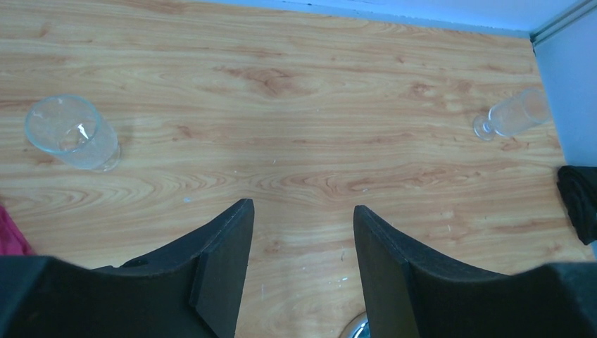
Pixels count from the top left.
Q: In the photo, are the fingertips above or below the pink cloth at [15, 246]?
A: Above.
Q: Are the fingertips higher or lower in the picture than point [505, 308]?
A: Higher.
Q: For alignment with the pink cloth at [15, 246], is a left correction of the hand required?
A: Yes.
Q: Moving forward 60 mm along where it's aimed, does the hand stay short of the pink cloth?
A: Yes.
